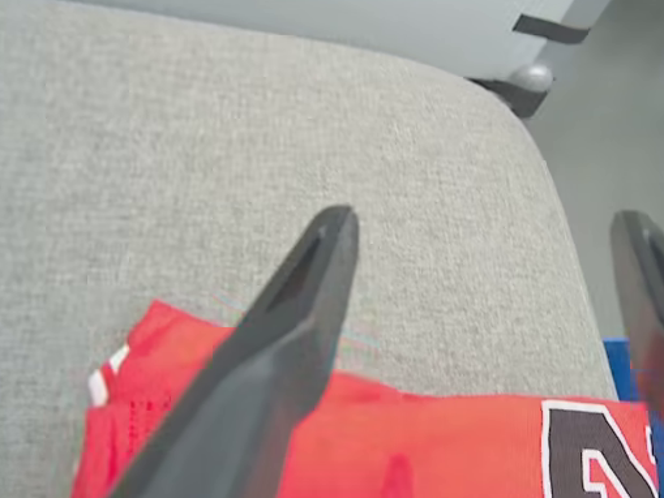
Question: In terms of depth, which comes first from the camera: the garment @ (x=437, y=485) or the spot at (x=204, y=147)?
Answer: garment @ (x=437, y=485)

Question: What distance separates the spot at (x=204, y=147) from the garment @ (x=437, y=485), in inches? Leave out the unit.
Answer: 6.8

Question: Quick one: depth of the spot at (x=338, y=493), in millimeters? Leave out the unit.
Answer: 243

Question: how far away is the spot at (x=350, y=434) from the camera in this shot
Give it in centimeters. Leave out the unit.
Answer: 25.2

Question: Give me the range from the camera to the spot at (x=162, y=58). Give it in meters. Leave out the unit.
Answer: 0.322

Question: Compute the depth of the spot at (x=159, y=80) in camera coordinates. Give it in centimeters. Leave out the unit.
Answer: 31.5

